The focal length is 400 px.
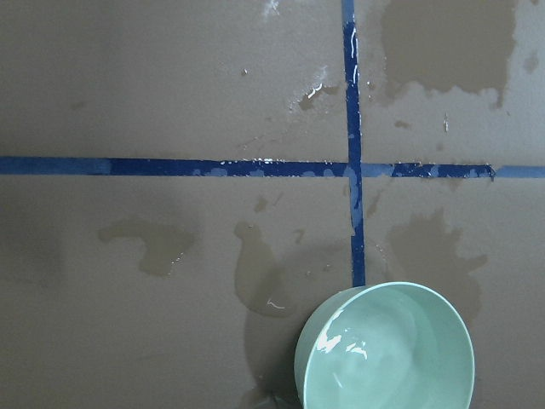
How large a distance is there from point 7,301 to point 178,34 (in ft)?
0.587

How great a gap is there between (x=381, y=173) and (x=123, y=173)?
17.3 cm

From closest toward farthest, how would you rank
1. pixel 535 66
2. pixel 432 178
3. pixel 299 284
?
pixel 299 284, pixel 432 178, pixel 535 66

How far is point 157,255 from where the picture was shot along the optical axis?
23.5 centimetres

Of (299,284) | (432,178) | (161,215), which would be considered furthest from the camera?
(432,178)

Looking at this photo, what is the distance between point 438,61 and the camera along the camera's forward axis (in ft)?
0.989

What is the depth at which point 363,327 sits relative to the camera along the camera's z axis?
267 millimetres

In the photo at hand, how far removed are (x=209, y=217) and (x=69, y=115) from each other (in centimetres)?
9.7

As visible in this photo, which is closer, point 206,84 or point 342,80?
point 206,84

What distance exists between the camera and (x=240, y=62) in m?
0.252

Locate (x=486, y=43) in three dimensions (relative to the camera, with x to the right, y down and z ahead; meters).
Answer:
(0.172, -0.131, 0.317)

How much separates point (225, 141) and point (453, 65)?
0.192 m

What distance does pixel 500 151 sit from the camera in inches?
12.58

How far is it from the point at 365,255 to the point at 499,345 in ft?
0.475

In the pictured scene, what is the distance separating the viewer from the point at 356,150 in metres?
0.278

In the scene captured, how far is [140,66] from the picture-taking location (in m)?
0.233

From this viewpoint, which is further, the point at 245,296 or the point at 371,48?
the point at 371,48

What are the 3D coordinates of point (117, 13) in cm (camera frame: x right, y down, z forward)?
(-9.0, -11.2, 22.9)

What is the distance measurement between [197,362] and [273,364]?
0.162 feet

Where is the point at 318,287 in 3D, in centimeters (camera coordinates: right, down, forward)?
(3.1, 5.5, 26.8)

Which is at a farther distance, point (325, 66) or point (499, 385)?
point (499, 385)

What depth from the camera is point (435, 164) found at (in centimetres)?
29.9

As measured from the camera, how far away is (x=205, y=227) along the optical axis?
244mm
